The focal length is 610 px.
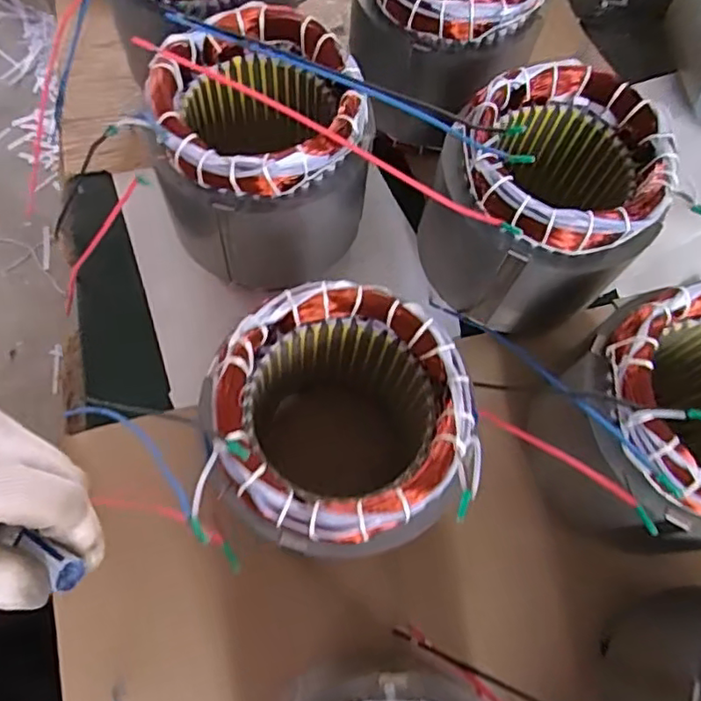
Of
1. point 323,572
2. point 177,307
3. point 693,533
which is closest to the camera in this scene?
point 693,533

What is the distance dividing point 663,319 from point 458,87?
10.15 inches

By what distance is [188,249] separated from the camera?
0.532 m

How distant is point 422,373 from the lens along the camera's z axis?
1.169 feet

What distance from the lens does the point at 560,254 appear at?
1.284ft

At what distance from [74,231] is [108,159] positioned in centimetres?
8.1

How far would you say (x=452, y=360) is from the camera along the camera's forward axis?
0.329 meters

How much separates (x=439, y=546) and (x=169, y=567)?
201mm

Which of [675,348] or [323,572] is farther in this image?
[323,572]

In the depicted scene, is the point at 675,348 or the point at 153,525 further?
the point at 153,525

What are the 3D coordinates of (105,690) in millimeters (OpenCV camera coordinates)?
(-165, 229, 409)

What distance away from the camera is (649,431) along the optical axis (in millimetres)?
321

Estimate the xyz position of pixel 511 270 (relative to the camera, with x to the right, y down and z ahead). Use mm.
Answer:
(112, -56, 421)

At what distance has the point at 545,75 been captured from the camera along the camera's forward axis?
0.421 meters

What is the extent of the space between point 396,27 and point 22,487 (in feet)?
1.385

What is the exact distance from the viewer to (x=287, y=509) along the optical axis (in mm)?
295

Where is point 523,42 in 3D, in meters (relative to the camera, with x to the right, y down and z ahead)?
(0.140, -0.250, 0.493)

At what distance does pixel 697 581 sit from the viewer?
1.356 feet

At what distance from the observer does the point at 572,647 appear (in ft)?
1.403

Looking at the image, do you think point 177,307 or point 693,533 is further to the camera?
point 177,307

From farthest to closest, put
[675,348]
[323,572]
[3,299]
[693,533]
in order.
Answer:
[3,299] → [323,572] → [675,348] → [693,533]

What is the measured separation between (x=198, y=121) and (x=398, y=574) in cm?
37.1

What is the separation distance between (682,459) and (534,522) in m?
0.162
